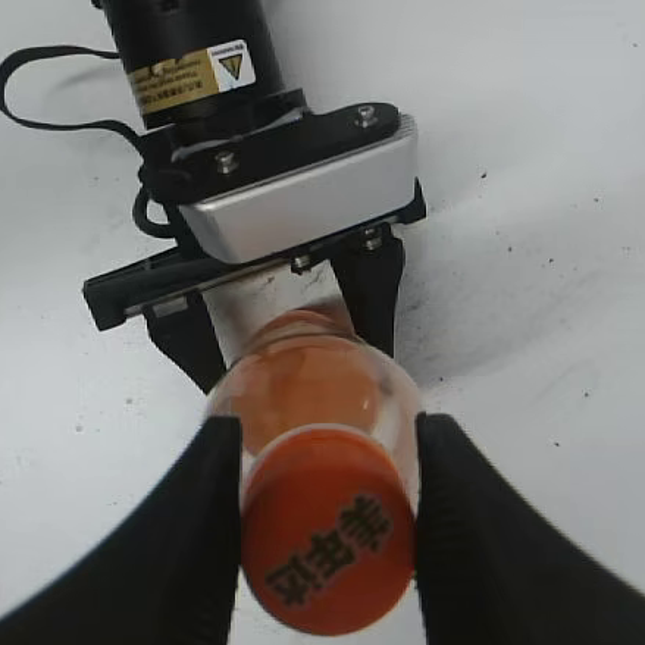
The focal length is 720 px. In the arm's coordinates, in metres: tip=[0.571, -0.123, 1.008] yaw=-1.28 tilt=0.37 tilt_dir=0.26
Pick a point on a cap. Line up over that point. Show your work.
Cap: at (331, 547)
Going straight down, the gripper lands at: (331, 477)
Offset right in the picture ≈ 0.000 m
Offset up in the picture ≈ -0.006 m
Picture right, in the arm's axes = (cos(yaw), sin(yaw)) = (cos(-1.28), sin(-1.28)) = (0.287, -0.958)
Picture up, in the arm's axes = (-sin(yaw), cos(yaw)) = (0.958, 0.287)
Move = offset right · picture right + offset up · picture up = 0.000 · (0.287, -0.958) + (-0.006) · (0.958, 0.287) = (-0.006, -0.002) m
Target = tip + move = (0.571, -0.123) + (-0.006, -0.002) = (0.565, -0.125) m
Distance to move = √((-0.006)² + (-0.002)²) = 0.006 m
Lined up already (within 0.02 m)? 0.006 < 0.02, so yes
